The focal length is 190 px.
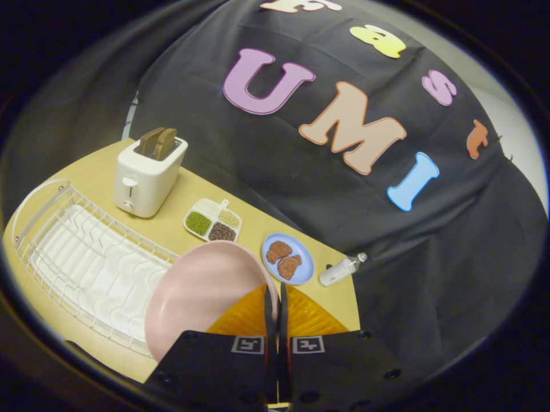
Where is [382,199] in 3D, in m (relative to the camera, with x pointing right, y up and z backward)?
(0.499, 0.037, -0.768)

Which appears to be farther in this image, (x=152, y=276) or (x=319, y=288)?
(x=319, y=288)

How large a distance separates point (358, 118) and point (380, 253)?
79.2 cm

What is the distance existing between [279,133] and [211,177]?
1.285 ft

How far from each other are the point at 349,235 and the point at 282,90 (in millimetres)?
806

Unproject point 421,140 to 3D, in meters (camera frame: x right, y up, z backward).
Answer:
(0.644, 0.345, -0.592)

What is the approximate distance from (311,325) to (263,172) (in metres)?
0.77

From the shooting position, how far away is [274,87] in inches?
22.96

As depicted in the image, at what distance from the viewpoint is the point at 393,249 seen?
860 millimetres

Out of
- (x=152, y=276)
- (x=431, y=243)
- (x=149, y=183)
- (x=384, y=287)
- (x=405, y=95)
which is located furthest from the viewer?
(x=384, y=287)

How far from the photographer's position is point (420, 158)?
24.86 inches

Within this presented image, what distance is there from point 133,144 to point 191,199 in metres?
0.29

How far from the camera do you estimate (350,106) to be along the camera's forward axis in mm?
586

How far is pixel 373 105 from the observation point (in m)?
0.56

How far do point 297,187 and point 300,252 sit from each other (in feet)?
1.07

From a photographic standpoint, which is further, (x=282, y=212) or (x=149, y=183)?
(x=282, y=212)

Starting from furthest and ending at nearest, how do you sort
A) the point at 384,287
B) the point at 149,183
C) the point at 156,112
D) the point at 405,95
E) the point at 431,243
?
the point at 384,287, the point at 431,243, the point at 156,112, the point at 405,95, the point at 149,183

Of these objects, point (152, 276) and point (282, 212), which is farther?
point (282, 212)

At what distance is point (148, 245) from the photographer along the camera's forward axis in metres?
0.36

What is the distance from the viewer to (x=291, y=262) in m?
0.59

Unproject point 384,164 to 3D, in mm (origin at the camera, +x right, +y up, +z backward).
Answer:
(468, 210, -690)

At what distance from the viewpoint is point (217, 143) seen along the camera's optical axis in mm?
744

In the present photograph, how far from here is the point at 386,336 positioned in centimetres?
64.1
